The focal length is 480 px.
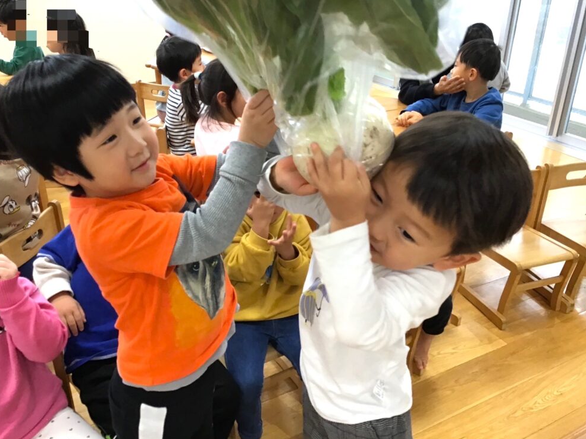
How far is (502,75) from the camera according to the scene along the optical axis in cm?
294

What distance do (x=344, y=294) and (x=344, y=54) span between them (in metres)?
0.31

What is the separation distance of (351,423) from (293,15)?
0.68 m

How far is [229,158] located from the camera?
72 centimetres

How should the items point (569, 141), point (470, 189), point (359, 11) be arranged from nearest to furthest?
point (359, 11) < point (470, 189) < point (569, 141)

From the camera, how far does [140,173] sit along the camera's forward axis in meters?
0.75

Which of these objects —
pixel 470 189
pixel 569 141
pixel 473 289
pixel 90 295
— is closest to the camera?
pixel 470 189

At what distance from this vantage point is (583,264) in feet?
6.89

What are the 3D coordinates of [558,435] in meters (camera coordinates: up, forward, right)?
(-0.69, 1.55, 0.85)

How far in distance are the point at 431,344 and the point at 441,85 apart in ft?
4.29

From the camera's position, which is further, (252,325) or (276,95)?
(252,325)

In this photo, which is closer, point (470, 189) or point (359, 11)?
point (359, 11)

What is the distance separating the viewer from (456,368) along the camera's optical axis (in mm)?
1817

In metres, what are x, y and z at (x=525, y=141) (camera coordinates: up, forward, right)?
(0.67, 4.11, 1.97)

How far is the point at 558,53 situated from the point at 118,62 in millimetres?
4300

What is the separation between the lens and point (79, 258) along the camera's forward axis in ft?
3.99

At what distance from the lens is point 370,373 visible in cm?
84

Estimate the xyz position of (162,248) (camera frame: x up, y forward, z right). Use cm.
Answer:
(-4, 70, -19)

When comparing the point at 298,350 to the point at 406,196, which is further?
the point at 298,350

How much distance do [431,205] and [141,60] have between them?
5.36 m

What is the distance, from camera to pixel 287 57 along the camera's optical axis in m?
0.57

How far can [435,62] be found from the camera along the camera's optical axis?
58cm

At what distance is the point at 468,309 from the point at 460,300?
68 mm
